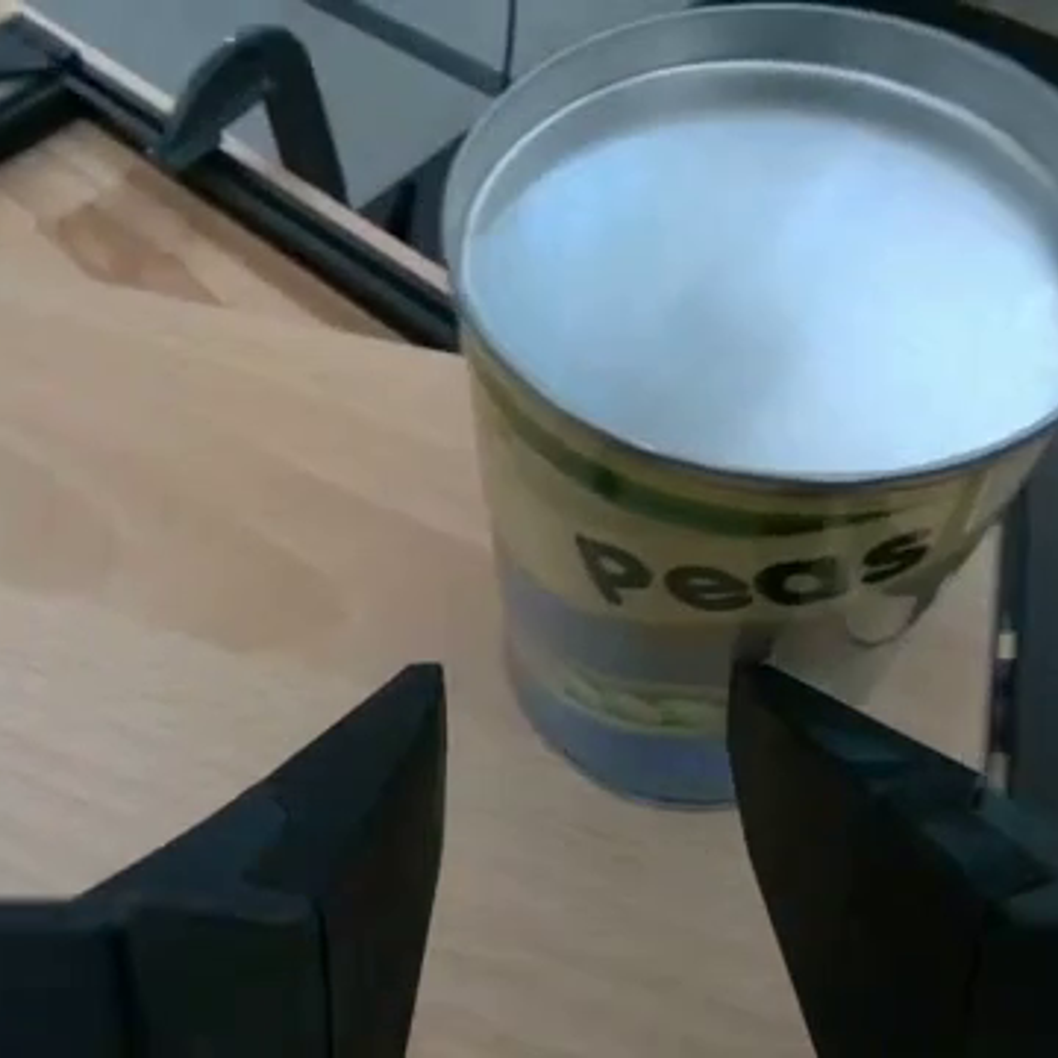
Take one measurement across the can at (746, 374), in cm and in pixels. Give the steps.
True span ≈ 6.9 cm
Edge pixels: (460, 157), (972, 546)
Apparent span = √((972 − 460)² + (546 − 157)²) = 643 px
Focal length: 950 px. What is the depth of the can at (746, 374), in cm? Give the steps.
Distance = focal length × true span / apparent span = 950 × 6.9 / 643 = 10.2 cm
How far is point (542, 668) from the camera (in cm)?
14.8
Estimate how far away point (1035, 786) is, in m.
0.132
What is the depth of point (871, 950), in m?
0.074
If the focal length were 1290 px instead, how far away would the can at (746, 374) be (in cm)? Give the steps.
Distance = focal length × true span / apparent span = 1290 × 6.9 / 643 = 13.8 cm
